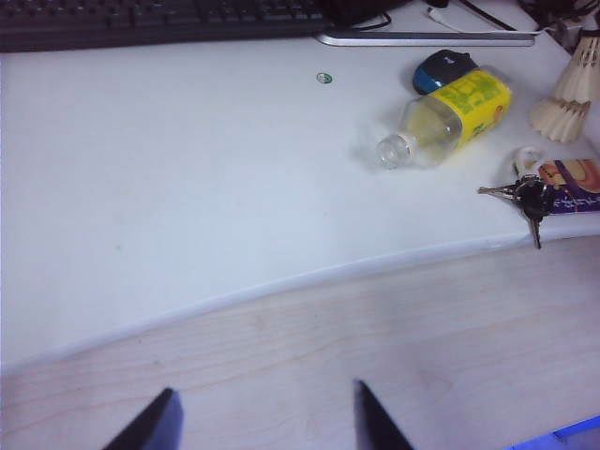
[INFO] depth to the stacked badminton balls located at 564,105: 0.462m
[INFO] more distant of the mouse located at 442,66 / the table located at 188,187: The mouse
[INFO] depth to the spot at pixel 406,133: 0.391m
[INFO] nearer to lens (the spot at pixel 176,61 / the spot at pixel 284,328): The spot at pixel 284,328
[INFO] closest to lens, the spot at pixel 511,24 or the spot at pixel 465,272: The spot at pixel 465,272
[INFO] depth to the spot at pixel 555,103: 0.469m
